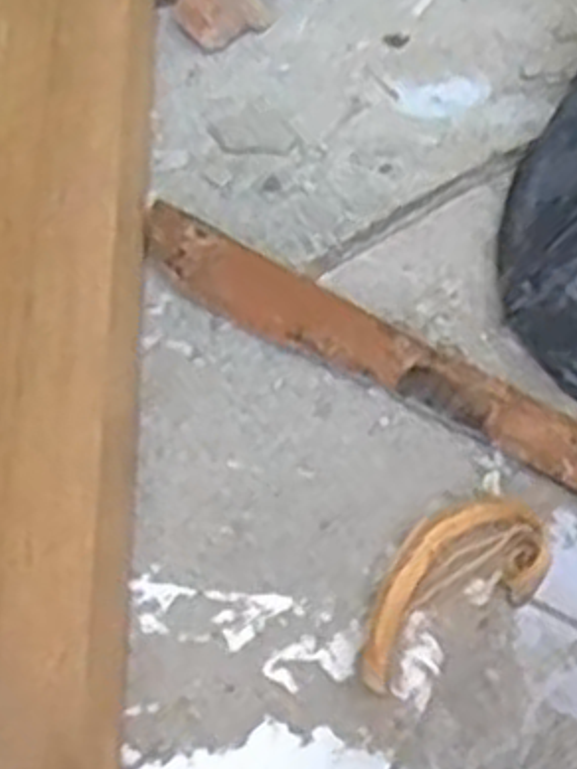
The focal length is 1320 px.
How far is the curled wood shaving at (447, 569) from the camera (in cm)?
52.9
